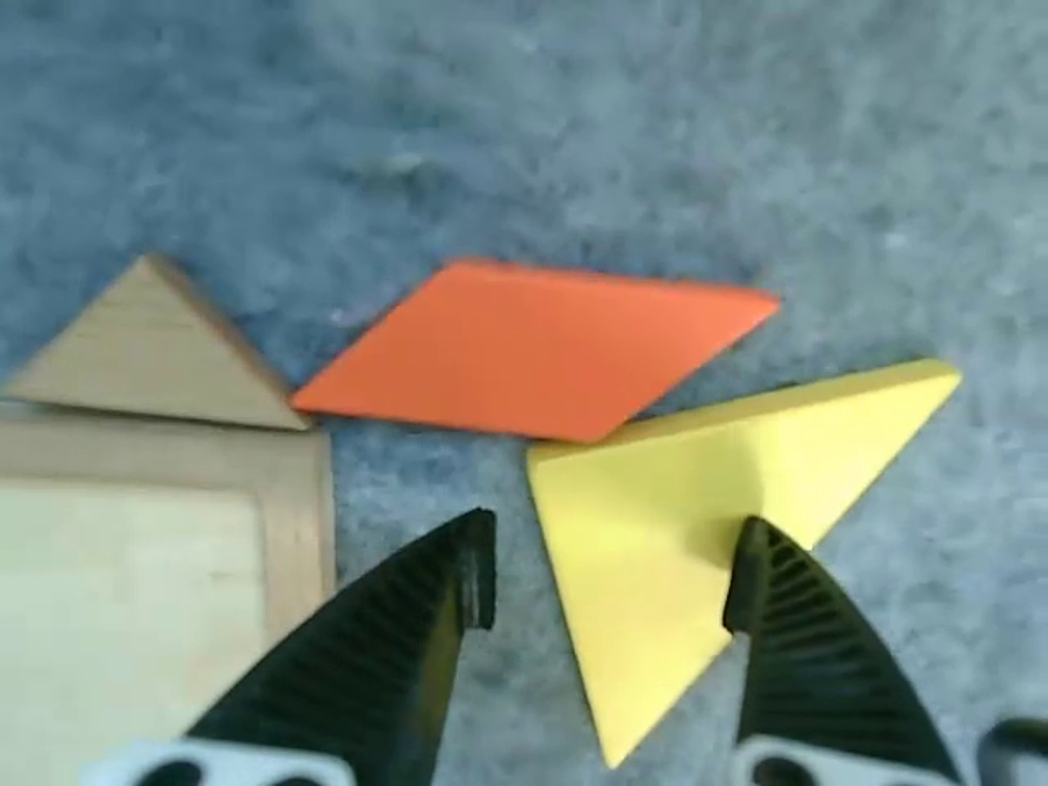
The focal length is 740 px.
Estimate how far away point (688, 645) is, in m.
0.13
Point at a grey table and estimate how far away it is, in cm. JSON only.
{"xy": [655, 99], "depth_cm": 9.9}
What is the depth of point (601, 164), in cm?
10.2
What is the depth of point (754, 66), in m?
0.10
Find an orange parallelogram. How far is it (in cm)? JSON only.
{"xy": [534, 347], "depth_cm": 10.4}
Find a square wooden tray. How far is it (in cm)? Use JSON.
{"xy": [302, 493], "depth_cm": 11.8}
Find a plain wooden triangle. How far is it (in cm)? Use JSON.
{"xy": [158, 351], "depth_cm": 10.9}
